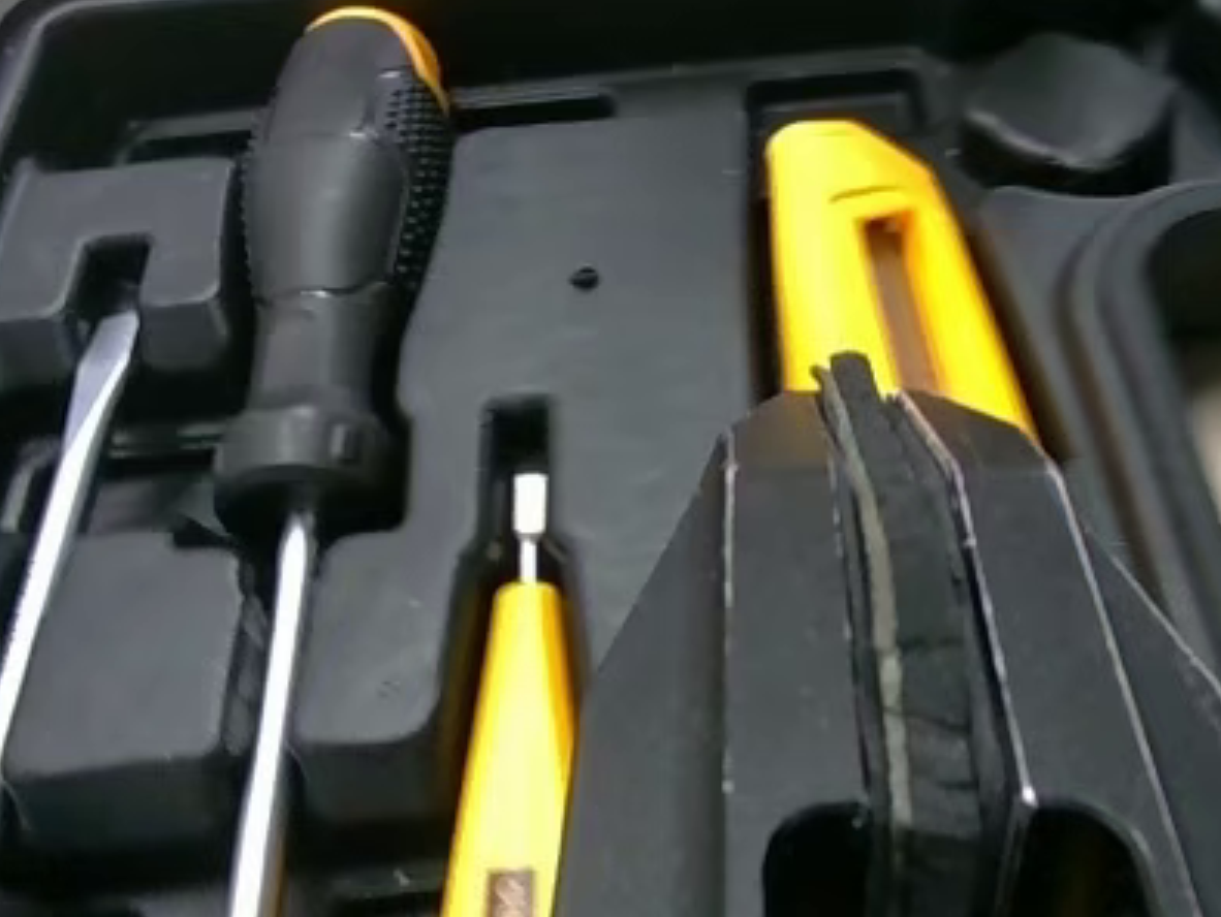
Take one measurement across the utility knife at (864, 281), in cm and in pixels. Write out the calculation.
True size: about 2.4 cm
Opposite edges: (772, 288), (973, 274)
Size in the image = sqrt((973 - 772)^2 + (288 - 274)^2) = 201 px
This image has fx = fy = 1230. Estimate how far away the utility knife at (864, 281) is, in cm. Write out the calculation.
Distance = focal length * true size / size in the image = 1230 * 2.4 / 201 = 14.7 cm
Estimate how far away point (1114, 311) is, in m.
0.138
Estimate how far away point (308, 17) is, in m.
0.181
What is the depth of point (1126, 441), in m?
0.129
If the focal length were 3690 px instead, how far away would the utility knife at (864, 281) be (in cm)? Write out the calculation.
Distance = focal length * true size / size in the image = 3690 * 2.4 / 201 = 44.1 cm
